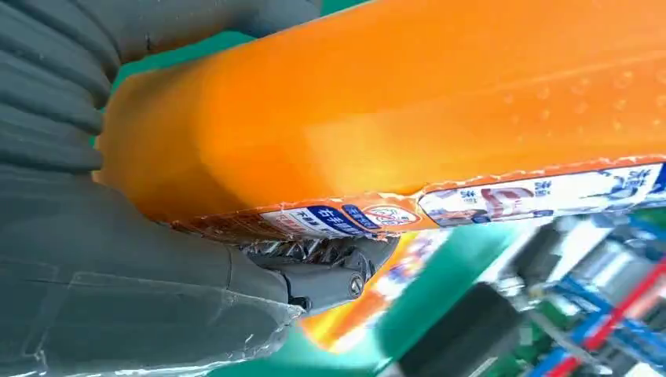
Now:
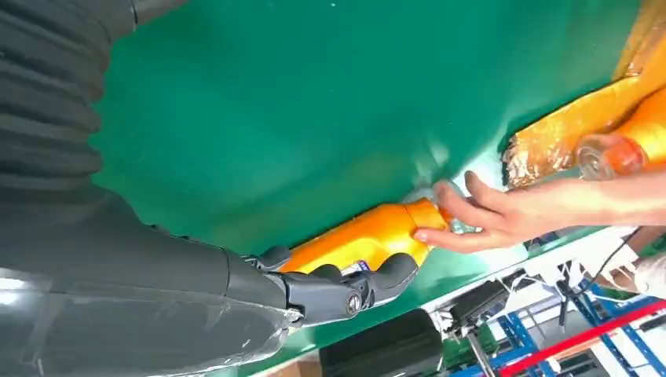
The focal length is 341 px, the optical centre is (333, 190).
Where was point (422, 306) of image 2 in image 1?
[480, 278]
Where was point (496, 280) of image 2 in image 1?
[545, 226]
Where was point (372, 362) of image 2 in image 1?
[455, 355]
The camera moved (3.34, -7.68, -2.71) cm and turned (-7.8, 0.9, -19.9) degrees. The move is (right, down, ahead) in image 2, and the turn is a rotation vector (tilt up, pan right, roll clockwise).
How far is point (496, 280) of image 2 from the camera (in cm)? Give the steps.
Same point in image 1: (545, 226)
Lens distortion: small
Without the rotation = (545, 226) rotated by (7.8, -0.9, 19.9) degrees = (518, 247)
Parallax in y = 247 - 280 = -33 px
Pixels from centre = 247 - 190 = 57 px
Depth = (focal length * move down - pixels from centre * move ahead) / parallax = (341 * (-7.68) - 57 * (-2.71)) / (-33) = (-2618.88 - (-154.47)) / (-33) = -2464.41 / (-33) = 74.7 cm
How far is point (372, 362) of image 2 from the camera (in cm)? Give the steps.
Same point in image 1: (455, 355)
Lens distortion: small
Without the rotation = (455, 355) rotated by (7.8, -0.9, 19.9) degrees = (390, 329)
Parallax in y = 329 - 362 = -33 px
Pixels from centre = 329 - 190 = 139 px
Depth = (focal length * move down - pixels from centre * move ahead) / parallax = (341 * (-7.68) - 139 * (-2.71)) / (-33) = (-2618.88 - (-376.69)) / (-33) = -2242.19 / (-33) = 67.9 cm
